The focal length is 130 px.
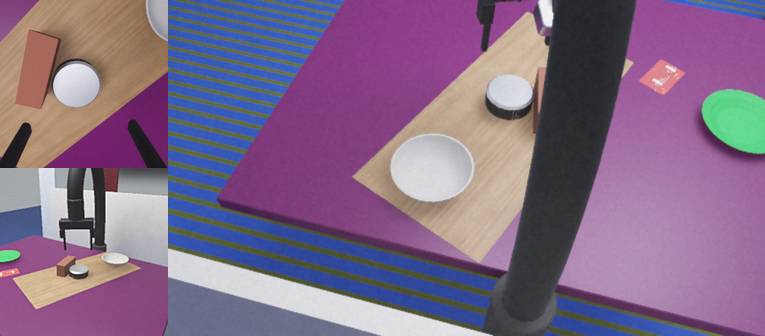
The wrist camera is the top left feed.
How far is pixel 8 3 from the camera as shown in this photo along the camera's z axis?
19.8 cm

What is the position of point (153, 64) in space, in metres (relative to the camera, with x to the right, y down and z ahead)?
(0.135, -0.038, 0.254)

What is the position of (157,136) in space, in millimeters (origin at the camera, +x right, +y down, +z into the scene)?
(177, 127, 318)

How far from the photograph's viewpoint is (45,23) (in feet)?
0.695

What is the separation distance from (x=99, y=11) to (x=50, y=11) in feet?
0.263

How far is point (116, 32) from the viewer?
8.96 inches

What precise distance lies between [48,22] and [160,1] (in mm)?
187

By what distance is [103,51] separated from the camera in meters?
0.237

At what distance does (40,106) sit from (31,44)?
0.301ft

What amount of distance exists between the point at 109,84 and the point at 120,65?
44 mm

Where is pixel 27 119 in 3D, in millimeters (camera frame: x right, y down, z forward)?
(-117, 74, 267)

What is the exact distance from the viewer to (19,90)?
0.188 meters

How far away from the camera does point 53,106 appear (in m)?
0.263

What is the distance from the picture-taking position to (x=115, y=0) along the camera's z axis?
211mm

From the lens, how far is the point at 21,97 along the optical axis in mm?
192

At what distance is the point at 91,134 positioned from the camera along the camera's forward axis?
0.297 m
